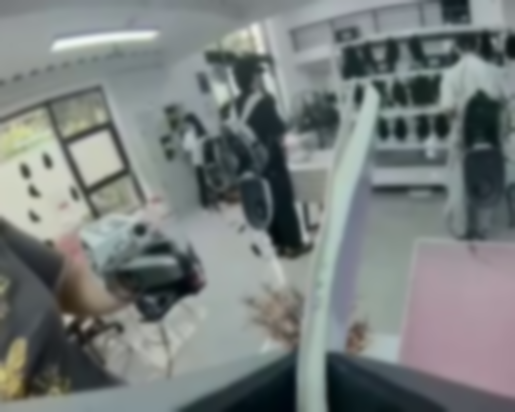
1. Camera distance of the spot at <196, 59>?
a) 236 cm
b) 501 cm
b) 501 cm
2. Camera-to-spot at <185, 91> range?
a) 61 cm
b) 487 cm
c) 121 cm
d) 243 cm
b) 487 cm
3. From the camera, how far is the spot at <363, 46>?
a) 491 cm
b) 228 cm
b) 228 cm
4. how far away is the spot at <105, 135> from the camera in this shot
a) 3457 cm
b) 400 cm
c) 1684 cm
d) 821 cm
b) 400 cm
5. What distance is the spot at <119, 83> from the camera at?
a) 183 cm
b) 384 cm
b) 384 cm
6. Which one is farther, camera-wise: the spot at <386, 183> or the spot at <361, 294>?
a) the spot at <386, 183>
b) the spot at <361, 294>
a) the spot at <386, 183>
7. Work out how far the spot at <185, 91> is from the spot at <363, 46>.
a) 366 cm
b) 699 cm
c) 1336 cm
a) 366 cm
